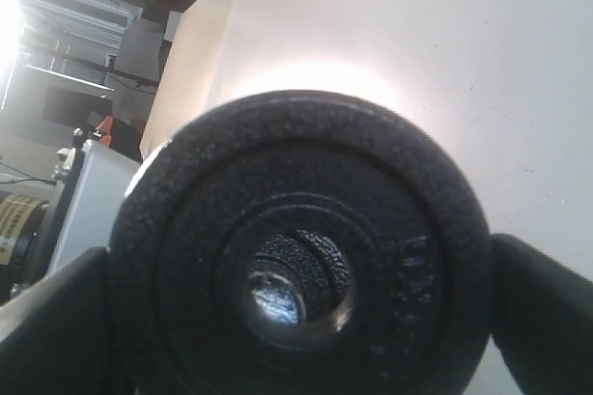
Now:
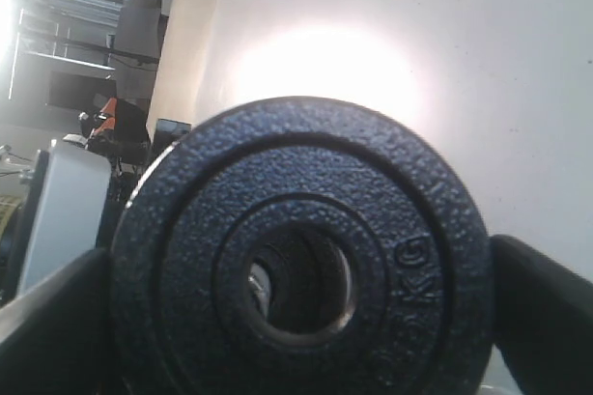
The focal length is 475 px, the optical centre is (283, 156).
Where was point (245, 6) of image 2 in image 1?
[255, 36]
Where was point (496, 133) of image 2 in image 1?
[507, 169]
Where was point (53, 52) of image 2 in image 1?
[51, 67]
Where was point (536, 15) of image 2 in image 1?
[548, 62]
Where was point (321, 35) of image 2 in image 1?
[332, 68]
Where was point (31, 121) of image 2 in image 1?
[22, 133]
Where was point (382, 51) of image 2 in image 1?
[395, 87]
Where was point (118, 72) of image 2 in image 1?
[115, 92]
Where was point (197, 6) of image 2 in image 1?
[204, 33]
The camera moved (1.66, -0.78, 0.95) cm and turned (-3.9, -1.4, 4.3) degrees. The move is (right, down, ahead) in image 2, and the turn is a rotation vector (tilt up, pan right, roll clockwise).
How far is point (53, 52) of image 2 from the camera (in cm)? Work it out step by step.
Same point in image 1: (51, 67)
Lens distortion: small
Without the rotation = (51, 67) rotated by (3.9, 1.4, -4.3) degrees = (55, 52)
Shift in x = 55 - 53 = 2 px, too small to triangulate
Depth ≈ 362.3 cm
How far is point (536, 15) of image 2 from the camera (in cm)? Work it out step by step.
Same point in image 1: (548, 62)
Lens distortion: small
Without the rotation = (548, 62) rotated by (3.9, 1.4, -4.3) degrees = (559, 5)
Shift in x = 559 - 536 = 23 px
Pixels from centre = 559 - 283 = 276 px
Depth = (focal length × move right - pixels from centre × move ahead) / shift = (475 × 1.66 - 276 × 0.95) / 23 = (788.5 - 262.2) / 23 = 526.3 / 23 = 22.9 cm
